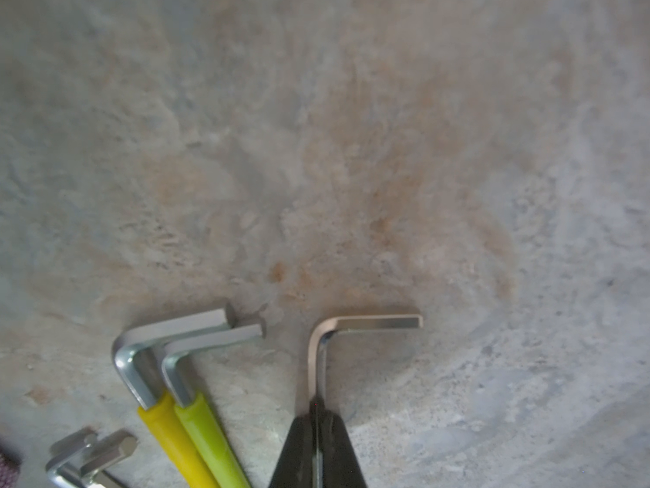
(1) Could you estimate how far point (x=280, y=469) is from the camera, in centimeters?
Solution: Close to 6.5 centimeters.
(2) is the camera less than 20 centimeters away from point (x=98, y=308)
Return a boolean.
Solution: True
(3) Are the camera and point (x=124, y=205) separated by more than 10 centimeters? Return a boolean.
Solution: False
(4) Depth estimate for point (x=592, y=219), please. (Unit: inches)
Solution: Roughly 2.5 inches from the viewpoint.
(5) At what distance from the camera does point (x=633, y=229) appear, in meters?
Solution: About 0.064 meters.
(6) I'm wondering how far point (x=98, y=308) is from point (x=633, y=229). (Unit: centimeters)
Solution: Close to 12.7 centimeters.
